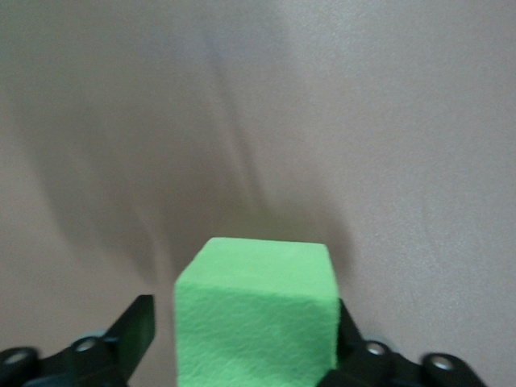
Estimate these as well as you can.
In my own camera frame, to point at the green block at <254, 314> I have to go up.
The camera is separated from the green block at <254, 314> by 0.110 metres.
